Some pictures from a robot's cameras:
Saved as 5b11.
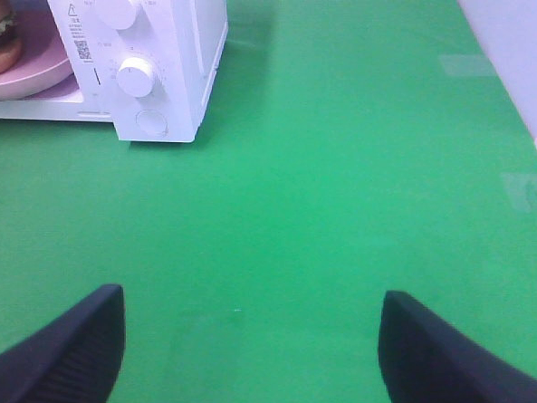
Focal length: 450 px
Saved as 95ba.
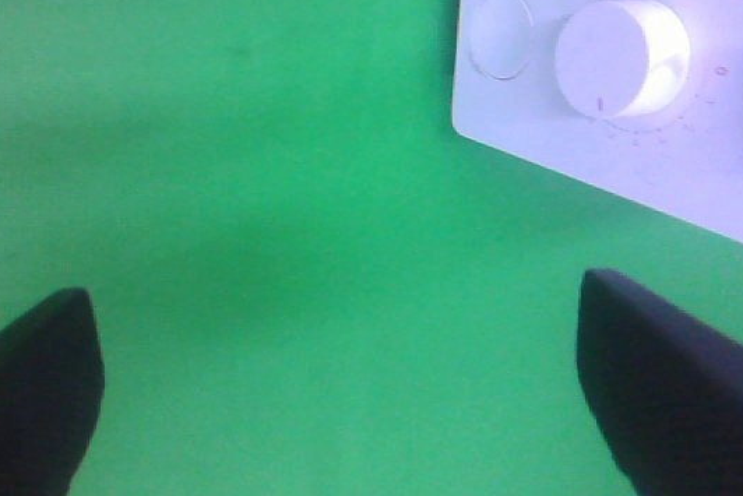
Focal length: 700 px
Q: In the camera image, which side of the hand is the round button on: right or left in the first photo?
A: left
